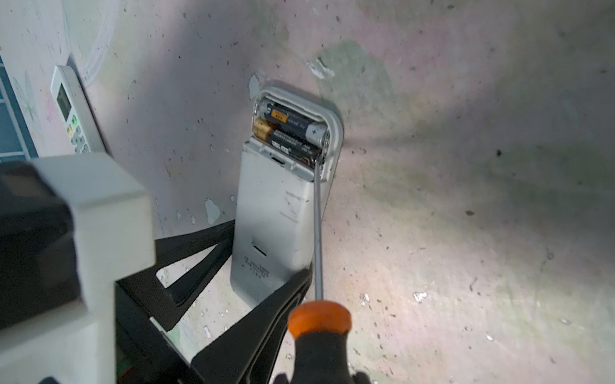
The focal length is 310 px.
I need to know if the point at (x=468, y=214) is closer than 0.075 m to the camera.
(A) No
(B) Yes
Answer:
(A)
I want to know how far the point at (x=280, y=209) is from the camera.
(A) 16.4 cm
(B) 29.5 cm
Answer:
(A)
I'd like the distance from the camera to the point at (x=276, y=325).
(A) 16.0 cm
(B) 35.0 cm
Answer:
(A)
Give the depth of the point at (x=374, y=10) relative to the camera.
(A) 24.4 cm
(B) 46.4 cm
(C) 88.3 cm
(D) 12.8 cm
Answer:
(D)
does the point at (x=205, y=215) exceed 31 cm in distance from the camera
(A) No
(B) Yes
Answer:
(A)
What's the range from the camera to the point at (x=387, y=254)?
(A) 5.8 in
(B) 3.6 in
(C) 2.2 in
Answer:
(A)
